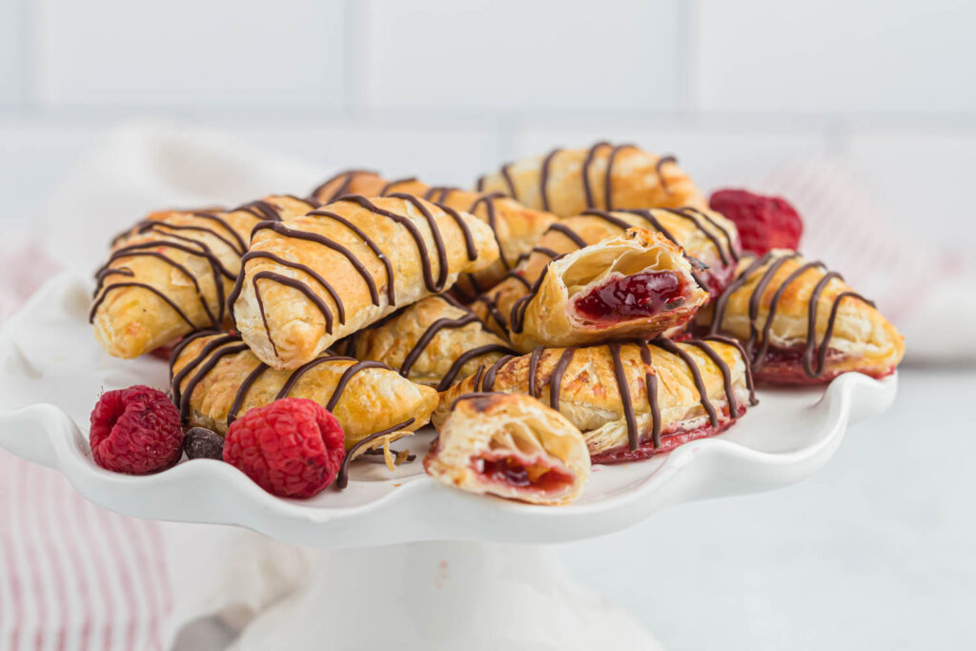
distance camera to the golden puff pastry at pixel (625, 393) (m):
0.29
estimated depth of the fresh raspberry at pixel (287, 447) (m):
0.26
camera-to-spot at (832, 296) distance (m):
0.34
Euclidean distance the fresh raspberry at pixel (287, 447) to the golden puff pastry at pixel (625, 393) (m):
0.07
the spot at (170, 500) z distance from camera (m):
0.27
